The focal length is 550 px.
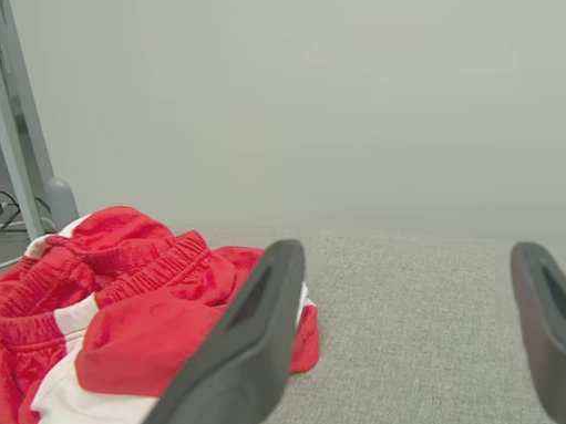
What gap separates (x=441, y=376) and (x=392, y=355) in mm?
31

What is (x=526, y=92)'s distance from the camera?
60.5cm

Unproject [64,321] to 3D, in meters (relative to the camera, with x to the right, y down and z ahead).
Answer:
(-0.107, 0.056, 0.307)

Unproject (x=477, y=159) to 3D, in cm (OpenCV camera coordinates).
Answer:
(24.7, -6.7, 66.3)

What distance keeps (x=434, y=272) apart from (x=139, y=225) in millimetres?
211

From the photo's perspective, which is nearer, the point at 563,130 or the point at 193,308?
the point at 193,308

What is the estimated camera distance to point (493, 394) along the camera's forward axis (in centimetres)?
25.3

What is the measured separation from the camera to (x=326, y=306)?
1.145 ft

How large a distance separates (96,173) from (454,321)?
0.719 metres

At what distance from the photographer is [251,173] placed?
2.646 feet

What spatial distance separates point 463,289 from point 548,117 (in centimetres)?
36.7

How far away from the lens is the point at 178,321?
0.876ft

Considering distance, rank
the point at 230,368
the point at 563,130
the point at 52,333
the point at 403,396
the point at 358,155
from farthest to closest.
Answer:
the point at 358,155 > the point at 563,130 > the point at 52,333 > the point at 403,396 > the point at 230,368

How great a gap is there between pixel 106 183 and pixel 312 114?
364 millimetres

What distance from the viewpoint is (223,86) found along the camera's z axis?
76.5 centimetres

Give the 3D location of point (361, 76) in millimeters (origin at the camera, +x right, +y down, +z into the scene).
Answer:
(98, -169, 681)

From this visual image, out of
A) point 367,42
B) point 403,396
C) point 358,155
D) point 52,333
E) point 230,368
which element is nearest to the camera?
point 230,368

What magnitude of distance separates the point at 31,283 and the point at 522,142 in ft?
1.742

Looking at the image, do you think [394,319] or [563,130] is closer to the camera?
[394,319]

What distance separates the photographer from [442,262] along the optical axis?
15.07 inches

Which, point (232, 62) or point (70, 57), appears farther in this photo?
point (70, 57)

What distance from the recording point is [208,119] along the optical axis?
2.608ft

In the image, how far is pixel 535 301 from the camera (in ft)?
0.271
